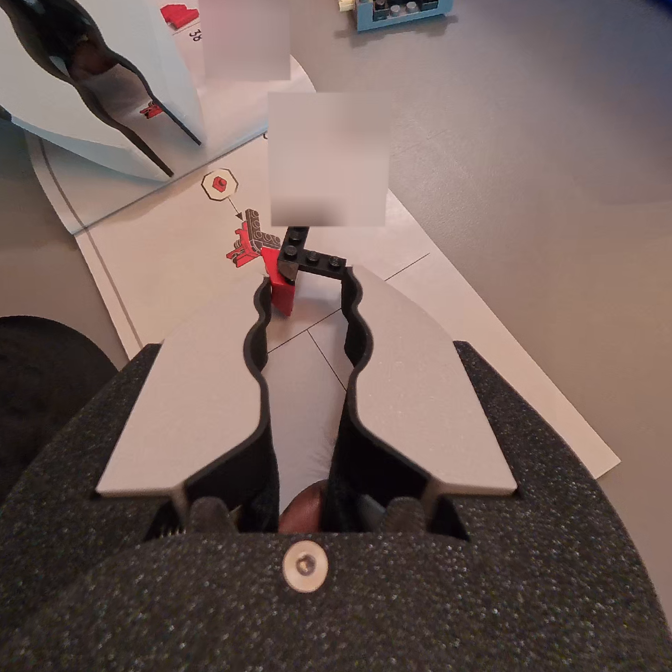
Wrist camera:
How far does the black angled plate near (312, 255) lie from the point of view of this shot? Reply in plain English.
The distance between the camera and the black angled plate near (312, 255) comes out to 13.2 cm.
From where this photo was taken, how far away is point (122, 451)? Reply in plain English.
The z-distance from the camera to point (122, 451) is 6.8 cm.
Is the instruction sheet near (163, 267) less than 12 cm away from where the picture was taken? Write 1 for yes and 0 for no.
0
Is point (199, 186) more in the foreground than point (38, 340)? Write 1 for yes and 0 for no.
0
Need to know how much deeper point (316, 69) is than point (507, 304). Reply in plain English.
The difference in camera distance, point (316, 69) minus point (507, 304), is 2.9 cm.
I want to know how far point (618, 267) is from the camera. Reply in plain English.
In this image, the depth of point (618, 267) is roughly 15.5 cm.
